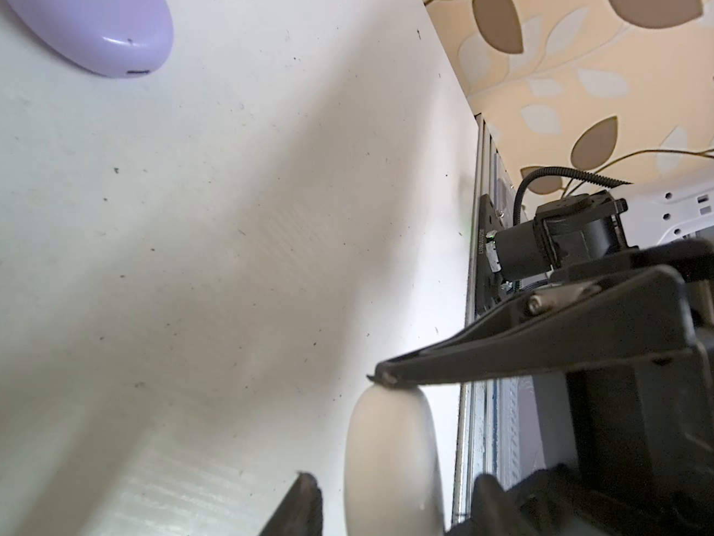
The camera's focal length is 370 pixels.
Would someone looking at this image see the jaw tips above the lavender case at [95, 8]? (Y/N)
N.
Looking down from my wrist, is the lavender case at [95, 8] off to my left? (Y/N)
Y.
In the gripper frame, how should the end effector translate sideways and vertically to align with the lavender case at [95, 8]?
9.8 centimeters to the left and 11.0 centimeters up.
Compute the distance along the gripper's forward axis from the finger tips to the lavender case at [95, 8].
About 8.2 centimeters.
